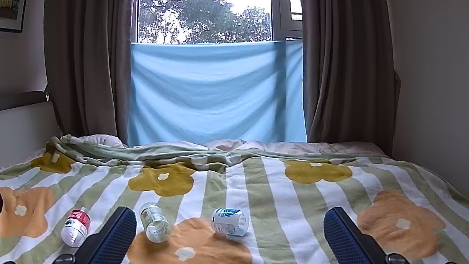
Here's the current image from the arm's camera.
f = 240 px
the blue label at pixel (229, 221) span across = 9.0 centimeters
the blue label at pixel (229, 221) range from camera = 51.9 centimeters
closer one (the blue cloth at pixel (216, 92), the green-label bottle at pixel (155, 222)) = the green-label bottle
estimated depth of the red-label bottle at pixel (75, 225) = 46.1 centimeters
